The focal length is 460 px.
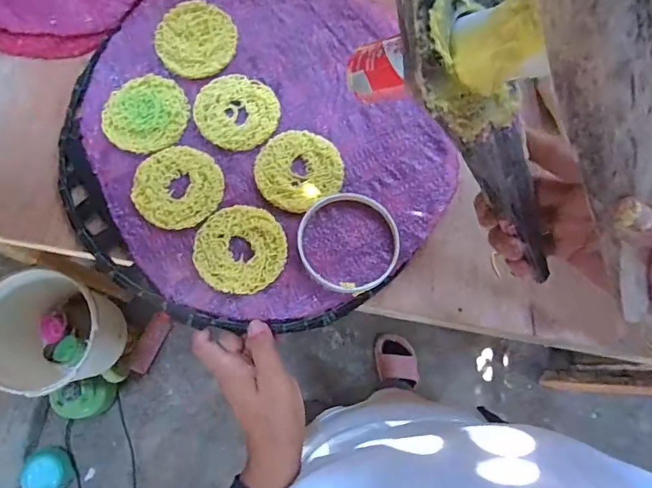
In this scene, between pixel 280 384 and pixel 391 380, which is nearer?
pixel 280 384

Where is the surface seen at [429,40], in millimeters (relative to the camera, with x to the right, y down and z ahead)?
(45, -91, 215)

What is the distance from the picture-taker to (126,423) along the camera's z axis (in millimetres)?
1200

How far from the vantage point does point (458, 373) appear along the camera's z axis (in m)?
1.322

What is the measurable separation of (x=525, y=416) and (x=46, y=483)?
1259mm

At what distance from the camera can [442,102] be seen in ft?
0.747

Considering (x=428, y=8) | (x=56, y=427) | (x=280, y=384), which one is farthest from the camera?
(x=56, y=427)

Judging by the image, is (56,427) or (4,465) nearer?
(4,465)

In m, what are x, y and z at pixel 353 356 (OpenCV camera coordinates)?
(0.070, 0.317, 1.308)

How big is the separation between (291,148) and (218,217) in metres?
0.094

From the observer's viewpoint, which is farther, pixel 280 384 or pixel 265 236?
pixel 265 236

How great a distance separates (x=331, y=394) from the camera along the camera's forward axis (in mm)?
1283

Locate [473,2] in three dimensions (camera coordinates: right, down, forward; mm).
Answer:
(68, -114, 229)

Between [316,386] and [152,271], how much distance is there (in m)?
0.969

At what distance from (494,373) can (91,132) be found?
1.219 meters

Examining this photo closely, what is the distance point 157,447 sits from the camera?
4.010 ft

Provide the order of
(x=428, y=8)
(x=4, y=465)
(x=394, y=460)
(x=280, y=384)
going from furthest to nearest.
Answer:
1. (x=4, y=465)
2. (x=280, y=384)
3. (x=394, y=460)
4. (x=428, y=8)

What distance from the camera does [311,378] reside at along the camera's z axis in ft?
4.197

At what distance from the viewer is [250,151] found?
43.5 cm

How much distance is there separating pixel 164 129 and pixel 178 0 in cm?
14.0

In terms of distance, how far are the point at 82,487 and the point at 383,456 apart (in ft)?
3.908

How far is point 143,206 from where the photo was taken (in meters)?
0.403

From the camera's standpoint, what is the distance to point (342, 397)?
128.1 cm
